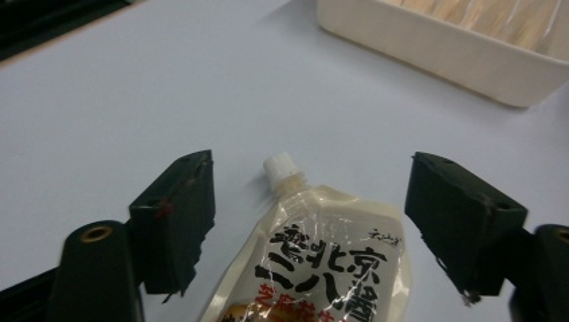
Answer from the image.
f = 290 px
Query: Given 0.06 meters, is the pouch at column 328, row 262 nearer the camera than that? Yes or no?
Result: No.
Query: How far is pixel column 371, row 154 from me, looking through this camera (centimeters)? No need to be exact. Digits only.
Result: 21
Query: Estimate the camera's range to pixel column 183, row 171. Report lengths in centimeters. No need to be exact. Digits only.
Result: 8
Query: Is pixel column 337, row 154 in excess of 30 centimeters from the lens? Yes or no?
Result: No.
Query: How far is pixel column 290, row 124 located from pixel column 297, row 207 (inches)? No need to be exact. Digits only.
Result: 3
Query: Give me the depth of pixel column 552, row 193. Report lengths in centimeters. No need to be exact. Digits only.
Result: 19
